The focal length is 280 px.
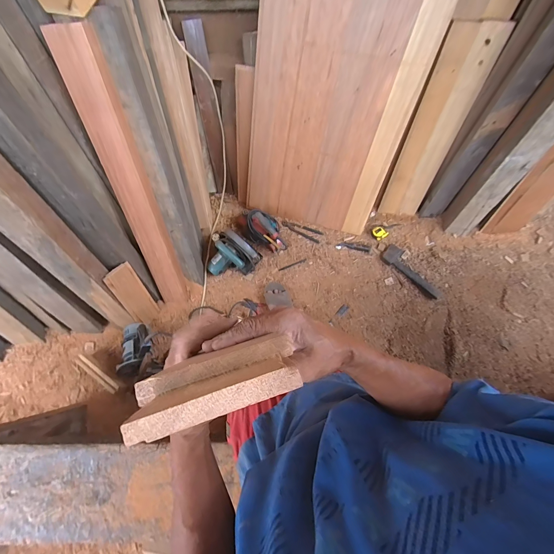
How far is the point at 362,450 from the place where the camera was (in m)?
0.315

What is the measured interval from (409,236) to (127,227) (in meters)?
1.317

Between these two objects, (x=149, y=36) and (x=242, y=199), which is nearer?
(x=149, y=36)

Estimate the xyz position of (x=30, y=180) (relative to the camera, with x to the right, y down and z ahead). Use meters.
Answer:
(-0.673, -0.263, 0.772)

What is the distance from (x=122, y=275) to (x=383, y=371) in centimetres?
101.5

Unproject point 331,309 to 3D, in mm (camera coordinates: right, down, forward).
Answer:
(252, 153, 1321)

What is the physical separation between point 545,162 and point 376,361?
46.74 inches

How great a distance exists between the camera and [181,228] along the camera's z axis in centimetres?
110.8

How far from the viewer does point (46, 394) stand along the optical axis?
117.9 cm

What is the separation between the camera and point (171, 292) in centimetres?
125.2

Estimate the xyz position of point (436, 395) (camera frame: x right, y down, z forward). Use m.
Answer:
(0.204, 0.151, 0.362)

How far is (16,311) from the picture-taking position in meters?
1.096

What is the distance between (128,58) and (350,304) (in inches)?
46.76

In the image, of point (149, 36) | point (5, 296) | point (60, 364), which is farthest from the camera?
point (60, 364)

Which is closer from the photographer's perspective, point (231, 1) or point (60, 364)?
point (231, 1)

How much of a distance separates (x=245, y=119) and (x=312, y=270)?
0.731 m

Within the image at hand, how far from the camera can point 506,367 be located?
1.252m

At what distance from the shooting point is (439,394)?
36.3 cm

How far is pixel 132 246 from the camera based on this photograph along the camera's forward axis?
109.5 cm

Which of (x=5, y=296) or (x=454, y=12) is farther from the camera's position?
(x=5, y=296)

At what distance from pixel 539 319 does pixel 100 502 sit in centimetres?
181.3

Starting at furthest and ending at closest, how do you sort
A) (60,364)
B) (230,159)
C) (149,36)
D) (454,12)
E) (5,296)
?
(230,159)
(60,364)
(5,296)
(149,36)
(454,12)

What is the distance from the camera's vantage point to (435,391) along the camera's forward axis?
362mm
